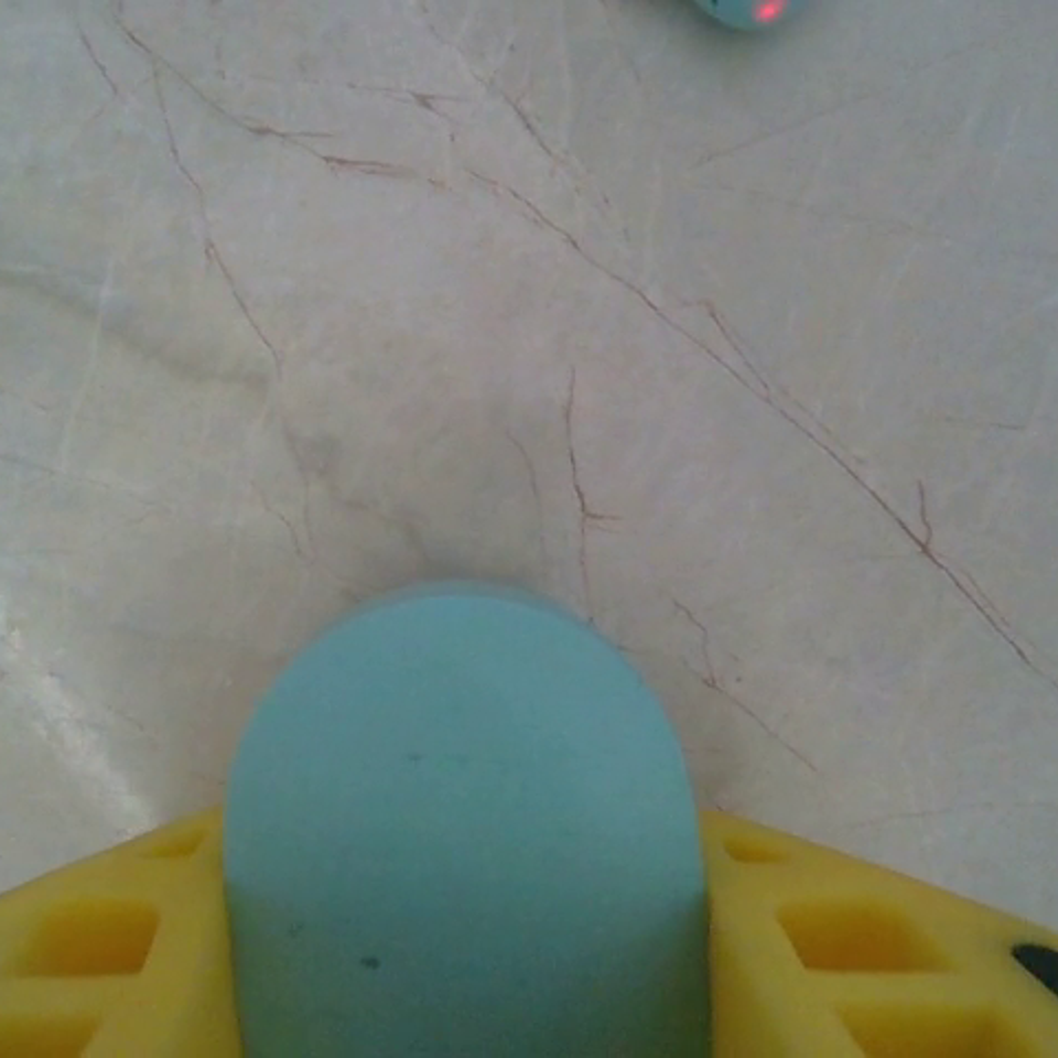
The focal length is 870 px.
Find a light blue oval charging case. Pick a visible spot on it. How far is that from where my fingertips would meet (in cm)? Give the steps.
Where the fingertips would meet: at (473, 858), depth ~ 9.3 cm
Light blue oval charging case: at (466, 865), depth ~ 6.7 cm
Ahead = object depth - fingertip depth = 6.7 - 9.3 = -2.6 cm
Right of the fingertips ~ -0.1 cm
Down from the fingertips ~ -0.9 cm
Total distance = sqrt(ahead**2 + right**2 + down**2) = sqrt((-2.6)**2 + (-0.1)**2 + (-0.9)**2) = 2.8 cm
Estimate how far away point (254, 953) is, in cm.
7.1
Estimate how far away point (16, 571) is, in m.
0.097
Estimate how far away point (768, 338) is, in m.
0.098
